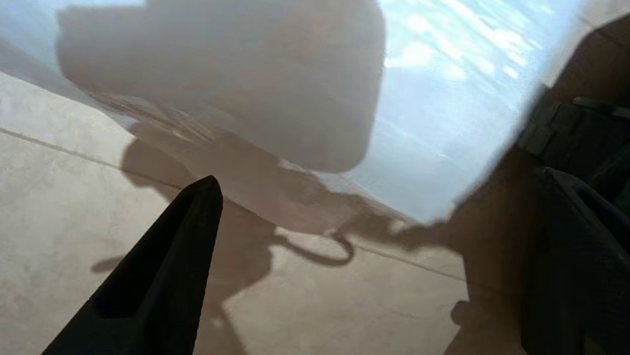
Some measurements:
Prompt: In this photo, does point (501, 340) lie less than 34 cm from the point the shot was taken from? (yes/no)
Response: no

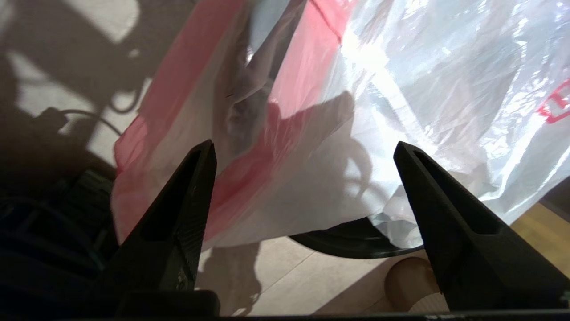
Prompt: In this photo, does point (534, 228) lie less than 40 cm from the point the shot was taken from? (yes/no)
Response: no

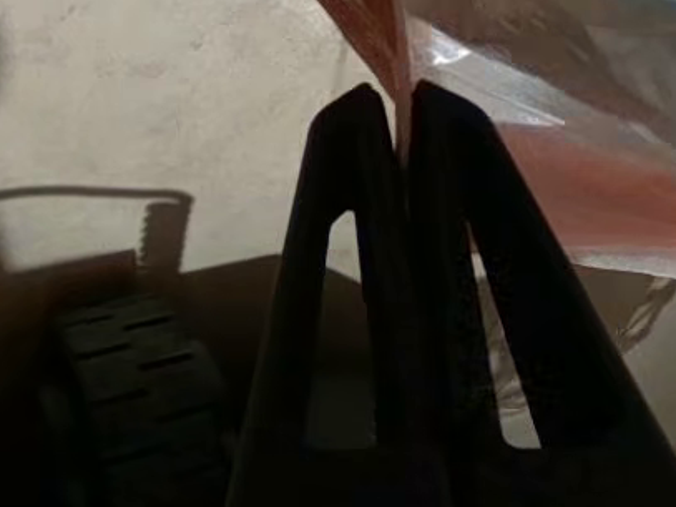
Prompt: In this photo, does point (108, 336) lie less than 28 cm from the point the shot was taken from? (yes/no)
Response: no

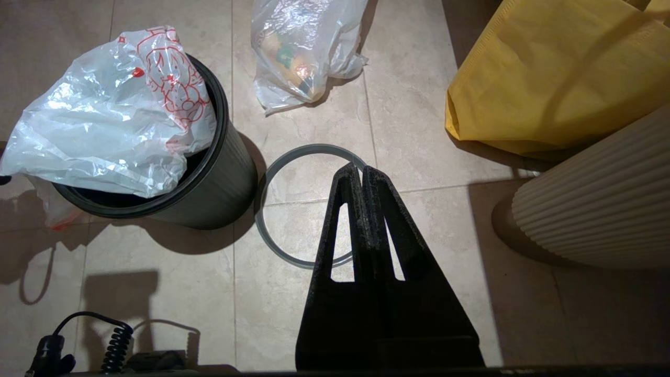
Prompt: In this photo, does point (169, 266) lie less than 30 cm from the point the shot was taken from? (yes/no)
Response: no

